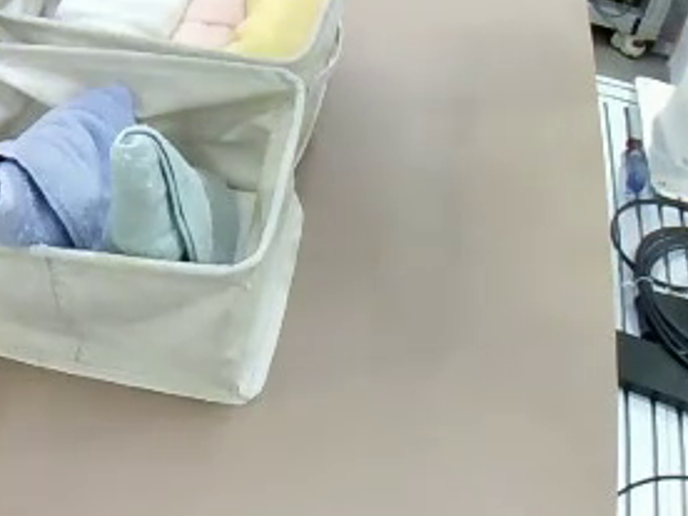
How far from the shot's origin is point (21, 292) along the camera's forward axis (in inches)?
22.23

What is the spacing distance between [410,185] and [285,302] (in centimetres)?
18.4

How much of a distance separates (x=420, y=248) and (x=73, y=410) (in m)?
0.315

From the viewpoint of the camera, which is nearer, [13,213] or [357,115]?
[13,213]

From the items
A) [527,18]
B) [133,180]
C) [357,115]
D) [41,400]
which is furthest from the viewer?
[527,18]

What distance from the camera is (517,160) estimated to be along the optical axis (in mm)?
848

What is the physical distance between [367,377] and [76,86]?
324 millimetres

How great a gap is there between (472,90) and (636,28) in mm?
1928

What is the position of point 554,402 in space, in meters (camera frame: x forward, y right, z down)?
(0.668, 0.161, 0.108)

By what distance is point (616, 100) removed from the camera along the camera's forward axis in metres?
1.199

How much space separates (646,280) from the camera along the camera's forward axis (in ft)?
3.129

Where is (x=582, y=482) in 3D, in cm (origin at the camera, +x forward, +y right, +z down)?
(62.6, 17.5, 15.9)

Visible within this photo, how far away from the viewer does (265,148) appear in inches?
28.51

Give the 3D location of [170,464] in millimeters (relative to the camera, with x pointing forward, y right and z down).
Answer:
(588, -116, 139)

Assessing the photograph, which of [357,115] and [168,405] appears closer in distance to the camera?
[168,405]

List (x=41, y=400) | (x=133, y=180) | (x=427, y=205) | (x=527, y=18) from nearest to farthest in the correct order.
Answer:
(x=133, y=180) → (x=41, y=400) → (x=427, y=205) → (x=527, y=18)

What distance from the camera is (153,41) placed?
2.240ft

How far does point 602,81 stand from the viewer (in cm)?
122.4

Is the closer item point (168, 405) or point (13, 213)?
point (13, 213)

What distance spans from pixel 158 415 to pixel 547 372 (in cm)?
29.8

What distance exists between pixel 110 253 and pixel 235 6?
0.362 meters

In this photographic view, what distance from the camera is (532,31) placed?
3.303 feet

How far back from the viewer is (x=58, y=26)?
68.0cm
